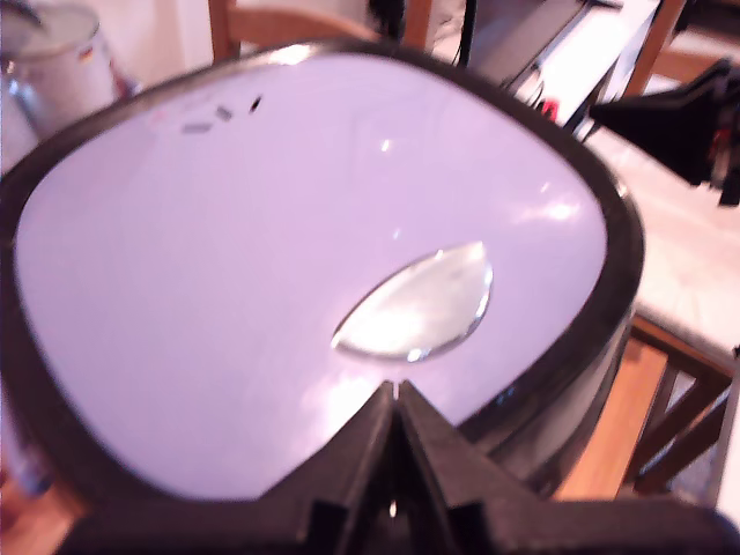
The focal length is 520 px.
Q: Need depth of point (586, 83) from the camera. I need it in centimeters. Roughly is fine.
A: 118
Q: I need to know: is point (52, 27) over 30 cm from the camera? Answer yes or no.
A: yes
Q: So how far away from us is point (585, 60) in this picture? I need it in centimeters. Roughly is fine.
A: 125
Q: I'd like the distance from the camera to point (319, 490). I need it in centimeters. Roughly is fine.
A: 8
